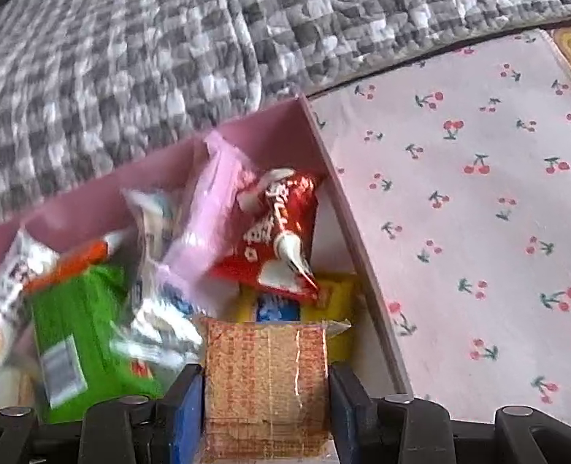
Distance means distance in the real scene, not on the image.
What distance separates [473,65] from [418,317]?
17.6cm

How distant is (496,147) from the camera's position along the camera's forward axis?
284 mm

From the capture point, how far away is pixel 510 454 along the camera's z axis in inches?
2.96

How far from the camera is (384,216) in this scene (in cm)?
28.2

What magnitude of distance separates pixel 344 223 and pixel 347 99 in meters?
0.120

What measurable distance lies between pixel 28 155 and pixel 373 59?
25.0cm

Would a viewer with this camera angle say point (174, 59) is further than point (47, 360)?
Yes

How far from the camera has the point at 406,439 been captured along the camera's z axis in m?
0.081

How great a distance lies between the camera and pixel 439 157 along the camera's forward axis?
0.963 ft

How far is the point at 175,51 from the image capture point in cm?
35.4

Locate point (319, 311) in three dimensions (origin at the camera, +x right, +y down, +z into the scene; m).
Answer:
(0.014, 0.034, 0.229)

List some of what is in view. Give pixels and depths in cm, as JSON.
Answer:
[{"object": "pale pink wrapper", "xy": [207, 208], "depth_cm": 26.4}]

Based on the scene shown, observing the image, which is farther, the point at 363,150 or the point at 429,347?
the point at 363,150

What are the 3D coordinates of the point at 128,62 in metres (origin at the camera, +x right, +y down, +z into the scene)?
(-0.110, -0.120, 0.362)

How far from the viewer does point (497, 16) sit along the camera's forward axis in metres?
0.319

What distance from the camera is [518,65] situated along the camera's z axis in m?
0.312

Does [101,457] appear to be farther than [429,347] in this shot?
No

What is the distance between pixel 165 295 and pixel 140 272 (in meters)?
0.019
